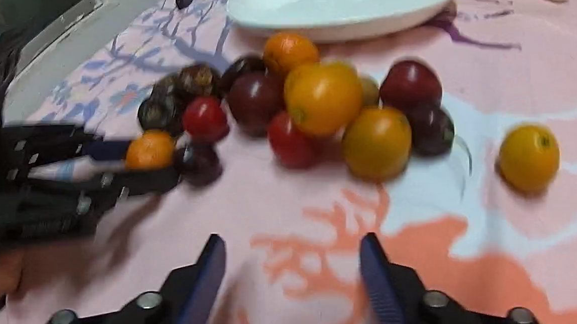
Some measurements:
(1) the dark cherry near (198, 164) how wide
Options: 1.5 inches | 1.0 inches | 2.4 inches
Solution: 1.0 inches
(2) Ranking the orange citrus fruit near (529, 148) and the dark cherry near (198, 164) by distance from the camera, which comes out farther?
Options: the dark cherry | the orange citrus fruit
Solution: the dark cherry
